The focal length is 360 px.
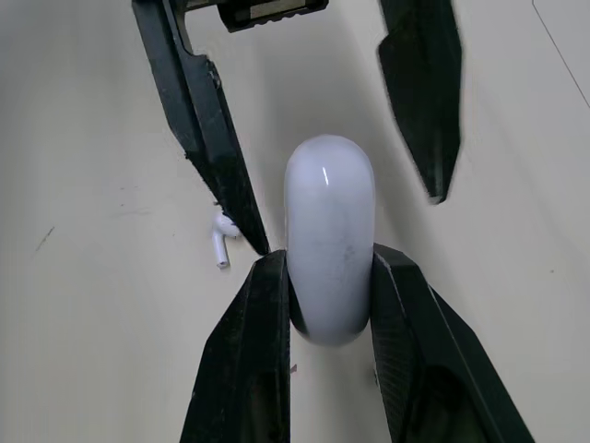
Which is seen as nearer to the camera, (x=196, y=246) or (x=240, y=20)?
(x=240, y=20)

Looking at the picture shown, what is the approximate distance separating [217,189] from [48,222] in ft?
0.545

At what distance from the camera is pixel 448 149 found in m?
0.105

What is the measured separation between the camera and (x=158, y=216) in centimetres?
20.4

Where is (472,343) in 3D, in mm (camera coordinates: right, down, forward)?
(32, 22, 64)

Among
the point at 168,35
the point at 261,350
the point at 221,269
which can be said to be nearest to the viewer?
the point at 261,350

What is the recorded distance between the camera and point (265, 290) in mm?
72

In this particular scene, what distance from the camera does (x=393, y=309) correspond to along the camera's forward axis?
0.071 metres

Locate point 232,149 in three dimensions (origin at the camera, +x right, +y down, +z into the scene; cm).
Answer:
(-1.7, -1.9, 9.3)

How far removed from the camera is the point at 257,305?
70 mm

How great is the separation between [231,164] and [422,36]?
64mm

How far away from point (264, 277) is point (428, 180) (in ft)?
0.201

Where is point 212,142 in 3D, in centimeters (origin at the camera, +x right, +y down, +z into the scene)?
(-2.2, -2.1, 9.2)

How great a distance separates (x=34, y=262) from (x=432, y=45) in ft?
0.734

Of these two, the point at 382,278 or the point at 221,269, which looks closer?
the point at 382,278

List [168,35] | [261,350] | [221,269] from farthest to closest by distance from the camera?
1. [221,269]
2. [168,35]
3. [261,350]

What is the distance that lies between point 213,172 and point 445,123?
0.220 ft

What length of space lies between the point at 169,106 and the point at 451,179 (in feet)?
0.268

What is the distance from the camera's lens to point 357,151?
0.276 ft

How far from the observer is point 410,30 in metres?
0.101

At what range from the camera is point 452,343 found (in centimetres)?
6.3

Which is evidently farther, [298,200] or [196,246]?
[196,246]

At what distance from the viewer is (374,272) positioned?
3.30 inches
